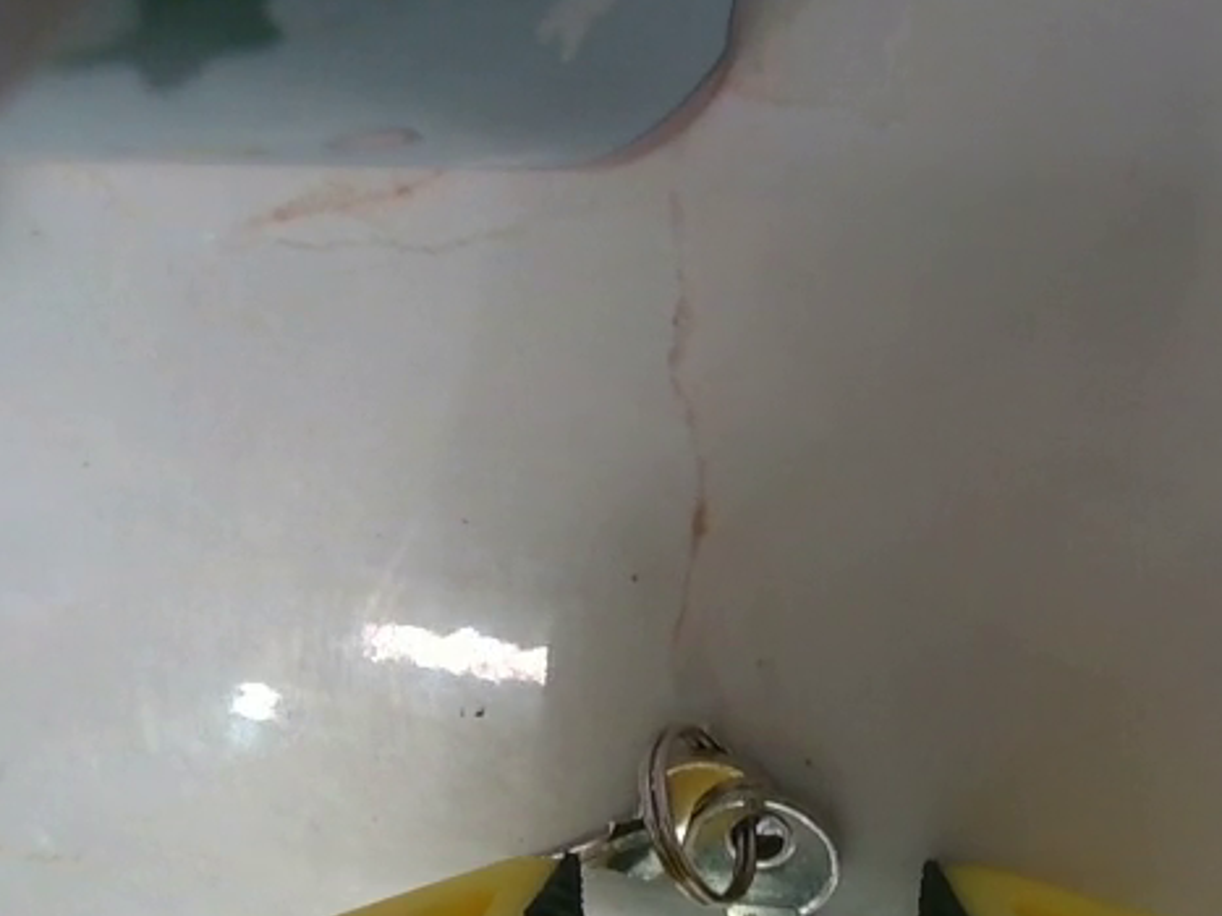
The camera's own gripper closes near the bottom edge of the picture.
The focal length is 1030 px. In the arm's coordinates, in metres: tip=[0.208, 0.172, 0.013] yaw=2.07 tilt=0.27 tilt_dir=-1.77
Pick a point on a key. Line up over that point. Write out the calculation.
Key: at (762, 880)
Where the gripper would land: (753, 907)
Gap right in the picture ≈ 0.001 m
Gap up in the picture ≈ 0.003 m
Picture right, in the arm's axes = (cos(yaw), sin(yaw)) = (cos(2.07), sin(2.07)) = (-0.479, 0.878)
Picture up, in the arm's axes = (-sin(yaw), cos(yaw)) = (-0.878, -0.479)
Move = gap right * picture right + gap up * picture up = 0.001 * (-0.479, 0.878) + 0.003 * (-0.878, -0.479) = (-0.003, -0.001) m
Goal = tip + move = (0.208, 0.172) + (-0.003, -0.001) = (0.205, 0.171) m
Distance to move = sqrt((-0.003)^2 + (-0.001)^2) = 0.003 m
Lined up before the move (within 0.02 m)? 0.003 < 0.02, so yes
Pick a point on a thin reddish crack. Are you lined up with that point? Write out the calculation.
Thin reddish crack: at (686, 414)
Where the gripper would land: (753, 907)
Gap right in the picture ≈ -0.006 m
Gap up in the picture ≈ 0.045 m
Picture right, in the arm's axes = (cos(yaw), sin(yaw)) = (cos(2.07), sin(2.07)) = (-0.479, 0.878)
Picture up, in the arm's axes = (-sin(yaw), cos(yaw)) = (-0.878, -0.479)
Move = gap right * picture right + gap up * picture up = -0.006 * (-0.479, 0.878) + 0.045 * (-0.878, -0.479) = (-0.037, -0.027) m
Goal = tip + move = (0.208, 0.172) + (-0.037, -0.027) = (0.171, 0.145) m
Distance to move = sqrt((-0.037)^2 + (-0.027)^2) = 0.046 m
Lined up (within 0.02 m)? 0.046 >= 0.02, so no
